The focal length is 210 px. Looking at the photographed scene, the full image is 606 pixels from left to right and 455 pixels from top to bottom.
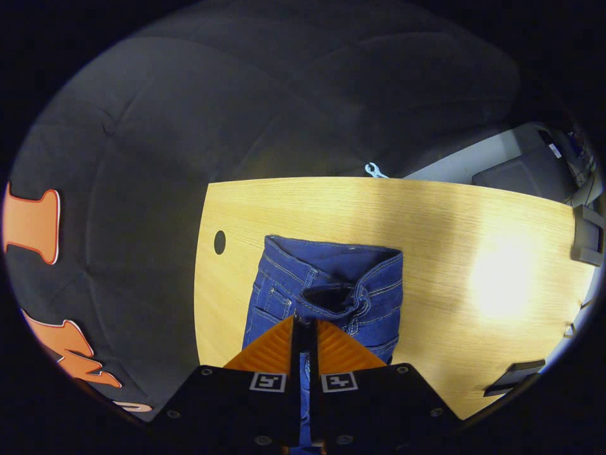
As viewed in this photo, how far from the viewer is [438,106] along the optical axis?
1.367 feet

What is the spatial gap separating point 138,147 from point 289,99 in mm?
376

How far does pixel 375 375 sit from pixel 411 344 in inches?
4.84

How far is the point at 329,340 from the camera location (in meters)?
0.100

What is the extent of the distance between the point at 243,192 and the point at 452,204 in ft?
1.060

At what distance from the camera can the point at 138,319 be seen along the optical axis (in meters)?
0.315

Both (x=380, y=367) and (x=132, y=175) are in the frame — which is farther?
(x=132, y=175)

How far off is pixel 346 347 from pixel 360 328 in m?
0.063

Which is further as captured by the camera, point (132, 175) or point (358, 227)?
point (132, 175)

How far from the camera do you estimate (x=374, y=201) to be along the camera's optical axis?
19.6 cm

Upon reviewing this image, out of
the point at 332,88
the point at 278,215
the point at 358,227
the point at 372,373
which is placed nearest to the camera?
the point at 372,373

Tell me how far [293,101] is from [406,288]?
50.9 cm

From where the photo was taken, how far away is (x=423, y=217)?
16.1 cm

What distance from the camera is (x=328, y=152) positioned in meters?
0.591

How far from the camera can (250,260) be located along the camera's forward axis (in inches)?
12.33

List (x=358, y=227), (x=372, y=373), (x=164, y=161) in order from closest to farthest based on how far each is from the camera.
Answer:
(x=372, y=373)
(x=358, y=227)
(x=164, y=161)

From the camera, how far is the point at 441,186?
0.152 m

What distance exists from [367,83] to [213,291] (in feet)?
2.303

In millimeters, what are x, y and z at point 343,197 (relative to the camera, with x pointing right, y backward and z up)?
(45, -220, 38)

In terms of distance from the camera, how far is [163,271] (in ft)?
1.261

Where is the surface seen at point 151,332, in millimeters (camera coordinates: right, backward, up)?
(-383, -340, -299)

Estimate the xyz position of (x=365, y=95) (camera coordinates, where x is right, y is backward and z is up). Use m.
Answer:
(0.176, -0.437, 0.419)
